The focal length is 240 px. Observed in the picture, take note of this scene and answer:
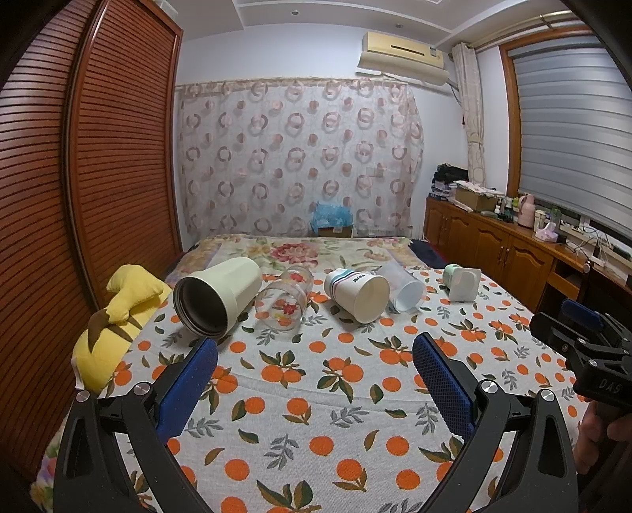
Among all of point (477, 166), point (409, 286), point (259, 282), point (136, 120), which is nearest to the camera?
point (409, 286)

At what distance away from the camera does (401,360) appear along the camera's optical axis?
0.269m

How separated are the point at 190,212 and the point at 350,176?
1568mm

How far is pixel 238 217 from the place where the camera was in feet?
7.140

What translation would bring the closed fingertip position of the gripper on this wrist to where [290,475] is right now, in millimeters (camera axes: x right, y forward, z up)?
(-20, 12, -134)

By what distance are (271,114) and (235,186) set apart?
749 millimetres

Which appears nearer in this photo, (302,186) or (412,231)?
(302,186)

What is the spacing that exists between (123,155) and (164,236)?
1.708ft

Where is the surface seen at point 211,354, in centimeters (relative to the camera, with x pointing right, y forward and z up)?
(-5.0, 10.3, -4.1)

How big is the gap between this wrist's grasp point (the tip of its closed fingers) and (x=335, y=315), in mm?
235

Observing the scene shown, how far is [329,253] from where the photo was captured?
135.9 centimetres

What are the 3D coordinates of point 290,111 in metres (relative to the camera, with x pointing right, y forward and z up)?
(-0.222, 1.838, 1.404)

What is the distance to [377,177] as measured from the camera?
6.969ft

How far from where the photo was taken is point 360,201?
2213 millimetres

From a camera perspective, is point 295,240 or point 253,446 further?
point 295,240

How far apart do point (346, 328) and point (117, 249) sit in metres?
0.917

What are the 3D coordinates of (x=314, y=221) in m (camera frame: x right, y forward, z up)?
(-0.010, 2.195, 0.432)

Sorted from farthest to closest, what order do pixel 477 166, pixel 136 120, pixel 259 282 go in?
pixel 477 166 > pixel 136 120 > pixel 259 282

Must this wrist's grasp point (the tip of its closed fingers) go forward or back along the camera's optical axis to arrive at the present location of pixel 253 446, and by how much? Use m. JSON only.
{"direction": "forward", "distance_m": 0.036}

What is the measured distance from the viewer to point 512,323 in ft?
1.026

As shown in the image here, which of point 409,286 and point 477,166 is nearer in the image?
point 409,286

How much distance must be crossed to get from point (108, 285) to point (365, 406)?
26.89 inches

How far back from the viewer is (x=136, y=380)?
8.21 inches

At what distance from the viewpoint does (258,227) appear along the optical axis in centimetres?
223.4

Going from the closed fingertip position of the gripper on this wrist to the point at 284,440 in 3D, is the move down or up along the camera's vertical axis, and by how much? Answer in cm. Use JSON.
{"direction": "down", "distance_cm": 11.9}

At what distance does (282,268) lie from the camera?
1.174 metres

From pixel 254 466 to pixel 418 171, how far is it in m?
2.522
